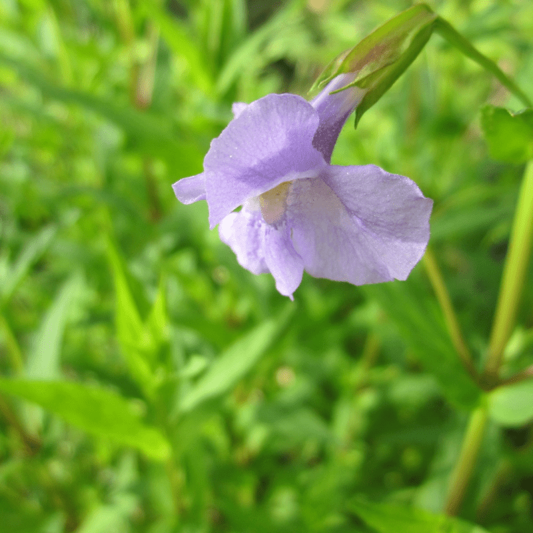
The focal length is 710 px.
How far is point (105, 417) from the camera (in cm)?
8.5
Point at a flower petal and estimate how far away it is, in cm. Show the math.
Location: (359, 224)
Edges: (287, 216), (428, 232)
Span in the image = √((428 - 287)² + (232 - 216)²) = 142 px
Physical span ≈ 1.2 cm
Distance = focal length × physical span / span in the image = 710 × 1.2 / 142 = 6.0 cm
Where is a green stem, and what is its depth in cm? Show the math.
Location: (448, 312)
Edges: (426, 249), (476, 381)
Span in the image = √((476 - 426)² + (381 - 249)²) = 141 px
Physical span ≈ 1.7 cm
Distance = focal length × physical span / span in the image = 710 × 1.7 / 141 = 8.6 cm
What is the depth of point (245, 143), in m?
0.057
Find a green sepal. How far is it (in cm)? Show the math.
Location: (382, 54)
Edges: (337, 90), (433, 12)
Span in the image = √((433 - 337)² + (90 - 12)²) = 124 px
Physical span ≈ 1.1 cm
Distance = focal length × physical span / span in the image = 710 × 1.1 / 124 = 6.3 cm
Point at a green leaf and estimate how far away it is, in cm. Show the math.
Location: (130, 324)
Edges: (110, 239), (148, 395)
Span in the image = √((148 - 110)² + (395 - 239)²) = 161 px
Physical span ≈ 2.0 cm
Distance = focal length × physical span / span in the image = 710 × 2.0 / 161 = 8.8 cm
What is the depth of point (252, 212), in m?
0.065
